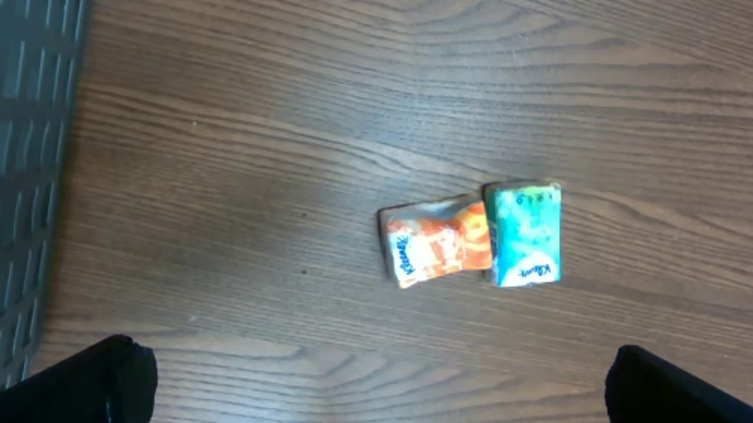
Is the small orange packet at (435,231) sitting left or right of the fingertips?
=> right
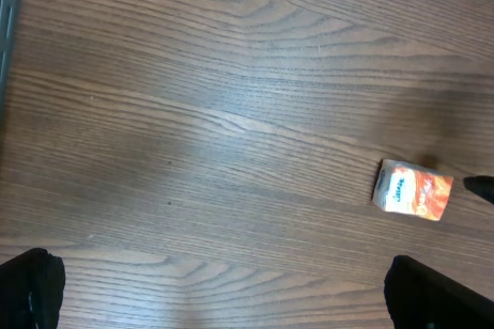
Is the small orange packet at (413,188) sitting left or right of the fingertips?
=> right
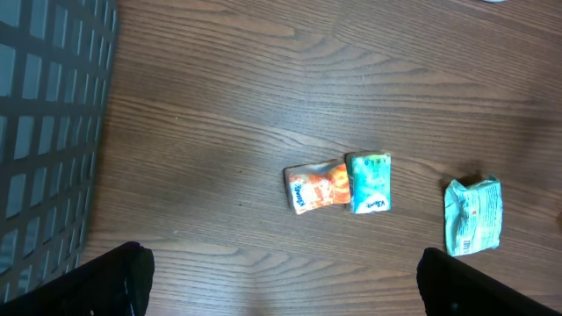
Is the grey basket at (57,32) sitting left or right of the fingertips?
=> left
